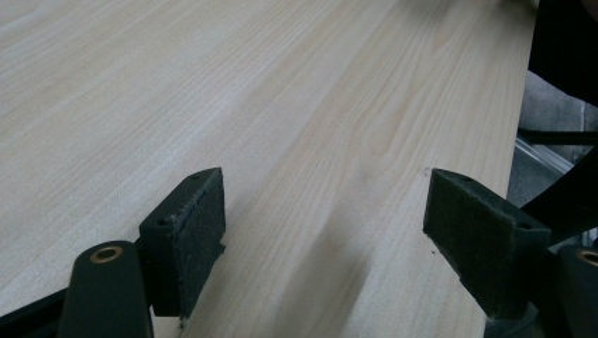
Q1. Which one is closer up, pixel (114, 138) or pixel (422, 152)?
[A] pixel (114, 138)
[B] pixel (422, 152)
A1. A

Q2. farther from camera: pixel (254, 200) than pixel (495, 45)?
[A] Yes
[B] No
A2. B

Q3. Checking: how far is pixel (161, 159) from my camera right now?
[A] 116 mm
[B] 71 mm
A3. A

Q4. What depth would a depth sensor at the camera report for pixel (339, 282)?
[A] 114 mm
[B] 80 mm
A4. A

